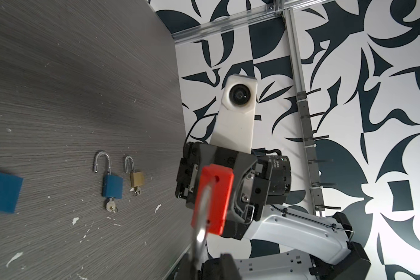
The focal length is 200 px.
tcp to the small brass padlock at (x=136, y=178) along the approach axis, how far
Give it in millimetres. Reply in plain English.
Close to 299 mm.
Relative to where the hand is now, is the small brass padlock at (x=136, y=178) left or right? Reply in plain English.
That's left.
